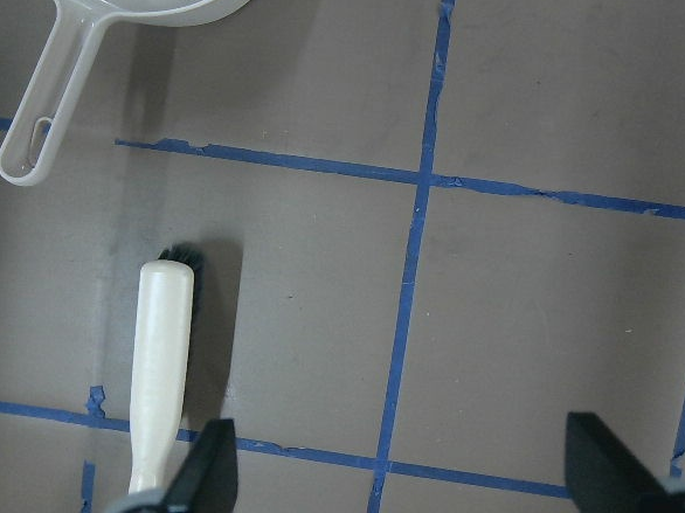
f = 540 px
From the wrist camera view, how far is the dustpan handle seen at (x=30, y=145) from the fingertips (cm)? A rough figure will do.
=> 33 cm
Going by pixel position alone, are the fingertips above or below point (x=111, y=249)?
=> below
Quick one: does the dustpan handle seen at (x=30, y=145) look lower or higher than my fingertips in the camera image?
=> higher
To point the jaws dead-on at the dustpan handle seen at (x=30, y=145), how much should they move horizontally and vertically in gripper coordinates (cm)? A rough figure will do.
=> left by 23 cm, up by 9 cm
